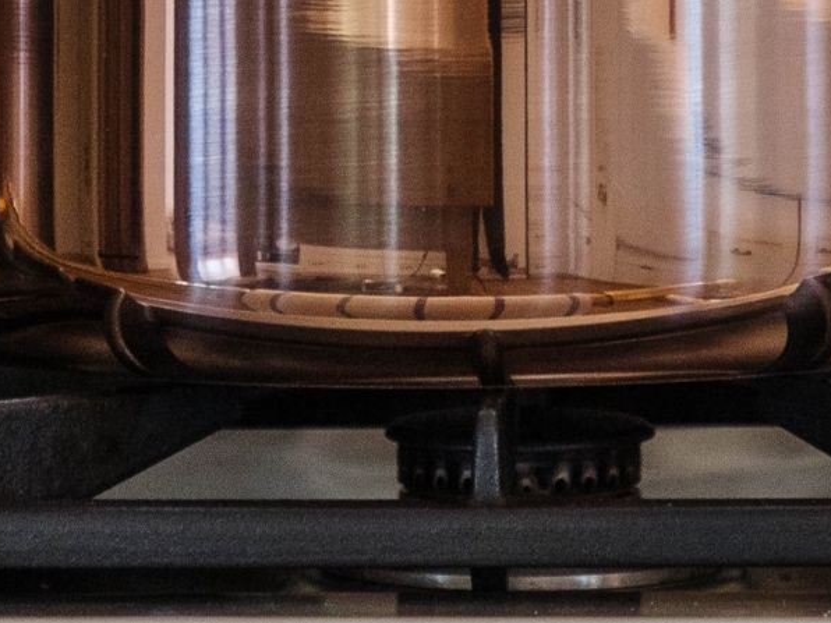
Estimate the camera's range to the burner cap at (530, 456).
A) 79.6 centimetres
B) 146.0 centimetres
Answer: A) 79.6 centimetres
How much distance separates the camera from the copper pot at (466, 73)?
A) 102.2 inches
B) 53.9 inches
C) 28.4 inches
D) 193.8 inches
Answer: C) 28.4 inches
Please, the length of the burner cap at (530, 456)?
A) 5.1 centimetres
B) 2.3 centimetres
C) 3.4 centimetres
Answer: A) 5.1 centimetres
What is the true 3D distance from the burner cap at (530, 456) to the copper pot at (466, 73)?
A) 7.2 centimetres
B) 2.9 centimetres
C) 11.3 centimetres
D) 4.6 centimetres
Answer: C) 11.3 centimetres
